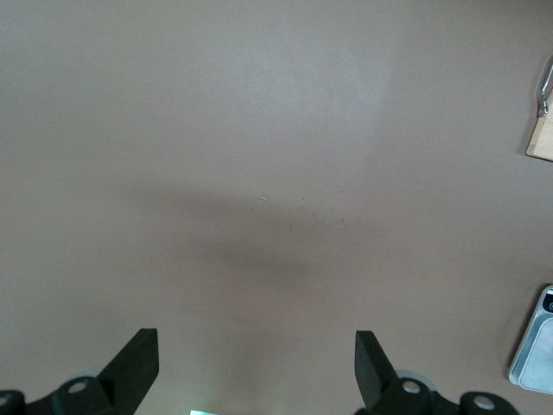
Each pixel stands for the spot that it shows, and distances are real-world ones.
Question: How much is the distance from point column 311, row 379 to point column 266, row 73? Roughly is fine.
Answer: 54 centimeters

Question: depth of point column 149, row 71
Roughly is fine.
Answer: 50 centimeters

Question: So how far away from us is point column 160, row 99 in this picture? Roughly is fine.
Answer: 51 centimeters

Question: Measure the straight-line distance from point column 168, row 220 to point column 149, row 71. Roughly is fine.
Answer: 23 centimeters

Question: Which sits in front relative to the camera, point column 266, row 73 or point column 311, row 379?
Answer: Point column 266, row 73

Question: What depth would a depth sensor at the camera report for point column 353, row 162? Roughly is fine.
Answer: 54 centimeters

